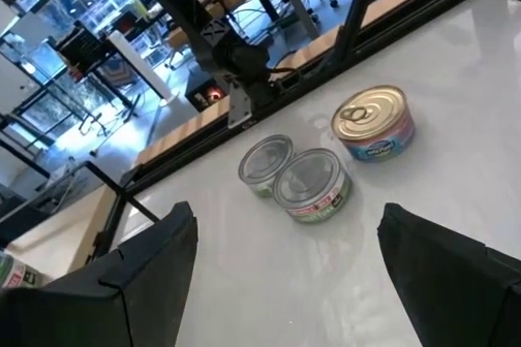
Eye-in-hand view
Measure the sideways offset of the gold-topped tin at (371, 111) from the jaws.
right 11.8 cm
What distance along the pointing axis separates the jaws from the gold-topped tin at (371, 111)?
around 27.7 cm
